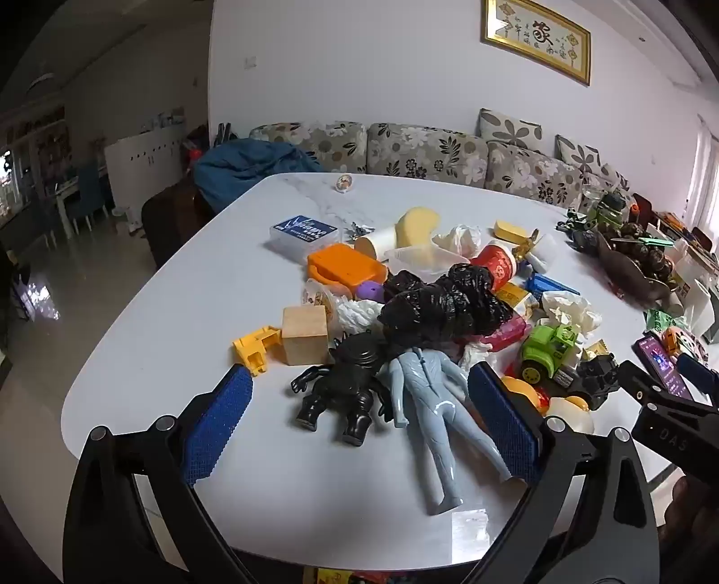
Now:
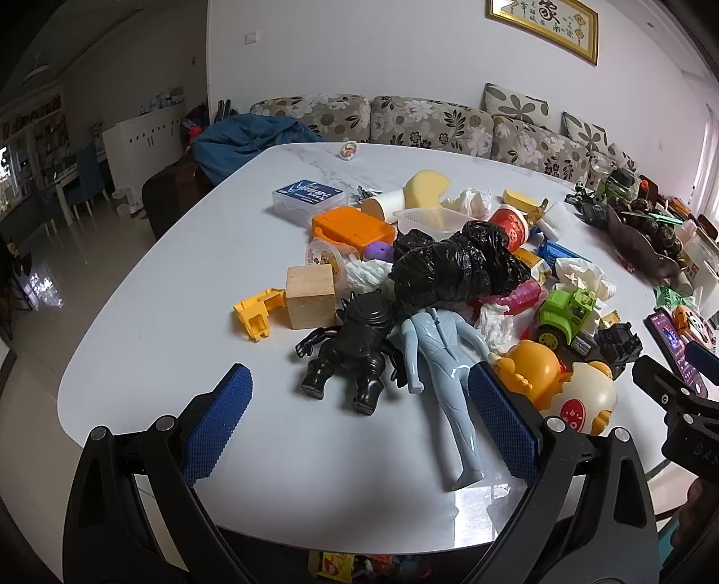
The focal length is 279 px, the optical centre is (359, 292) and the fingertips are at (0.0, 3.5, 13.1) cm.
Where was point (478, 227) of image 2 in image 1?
[463, 270]
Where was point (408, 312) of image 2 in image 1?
[396, 351]
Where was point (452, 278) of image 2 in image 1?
[437, 321]
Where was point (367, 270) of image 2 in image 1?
[357, 312]
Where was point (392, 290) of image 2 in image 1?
[381, 331]
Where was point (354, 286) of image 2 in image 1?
[346, 326]
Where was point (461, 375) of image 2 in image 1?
[443, 410]
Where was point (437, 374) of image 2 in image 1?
[422, 409]
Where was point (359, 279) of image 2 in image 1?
[350, 320]
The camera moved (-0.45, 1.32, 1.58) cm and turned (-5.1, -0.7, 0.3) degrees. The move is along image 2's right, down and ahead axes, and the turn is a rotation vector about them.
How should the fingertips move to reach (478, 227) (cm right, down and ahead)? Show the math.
Match in image 1: (463, 270)
Lens distortion: too large to triangulate
Depth by eye ≈ 19.8 cm
Right of the camera ≈ 9.3 cm
Down from the camera ≈ -5.0 cm
From the fingertips = (right, down, depth) - fingertips = (9.3, -5.0, 19.8) - (0.0, 3.5, 13.1) = (9.3, -8.5, 6.7) cm
Is that point where the fingertips would close? no
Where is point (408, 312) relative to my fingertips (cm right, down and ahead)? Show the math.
Match in image 1: (396, 351)
Lens distortion: too large to triangulate
Depth by eye ≈ 20.2 cm
Right of the camera = (x - centre x) * depth / focal length = (408 - 359) * 20.2 / 279 = 3.5 cm
Down from the camera = (y - centre y) * depth / focal length = (312 - 292) * 20.2 / 279 = 1.4 cm
From the fingertips = (right, down, depth) - fingertips = (3.5, 1.4, 20.2) - (0.0, 3.5, 13.1) = (3.5, -2.1, 7.1) cm
Is that point where the fingertips would close? no
